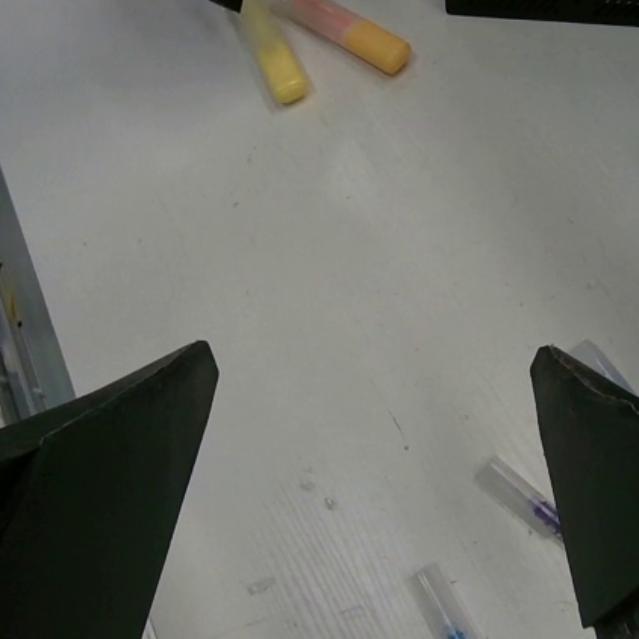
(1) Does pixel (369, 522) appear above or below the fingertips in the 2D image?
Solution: Below.
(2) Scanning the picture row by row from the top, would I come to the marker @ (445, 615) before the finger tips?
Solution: No.
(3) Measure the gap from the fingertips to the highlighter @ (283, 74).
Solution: 28.9 centimeters.
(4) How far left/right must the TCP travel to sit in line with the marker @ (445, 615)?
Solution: 2.9 centimeters to the right.
